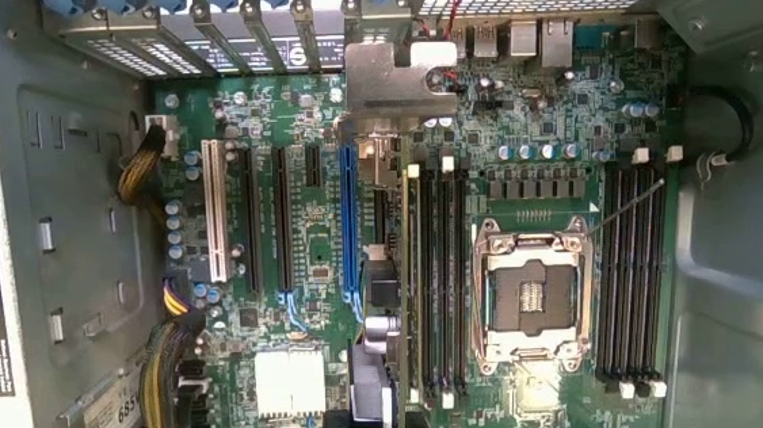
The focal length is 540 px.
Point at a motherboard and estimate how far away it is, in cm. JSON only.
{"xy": [535, 186], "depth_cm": 32.8}
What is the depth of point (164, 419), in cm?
27.2
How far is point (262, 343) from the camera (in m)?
0.346
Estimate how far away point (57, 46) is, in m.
0.224
